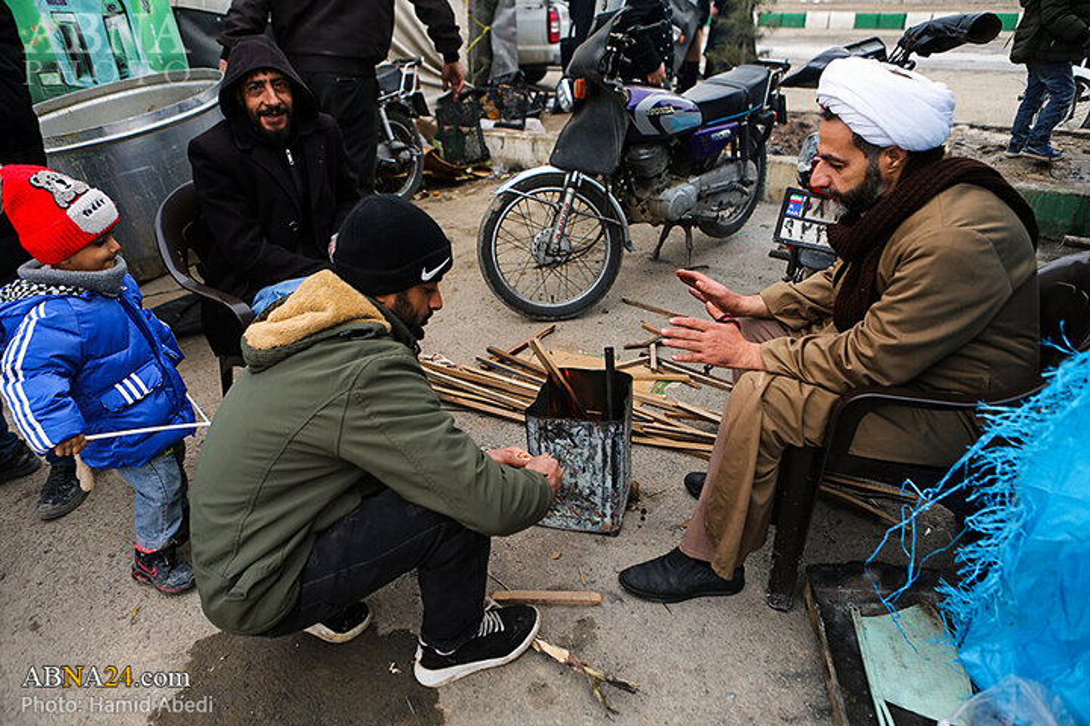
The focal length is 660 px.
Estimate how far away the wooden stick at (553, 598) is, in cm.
234.8
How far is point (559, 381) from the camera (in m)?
2.600
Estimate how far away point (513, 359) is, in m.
3.739
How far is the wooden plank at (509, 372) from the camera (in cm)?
368.4
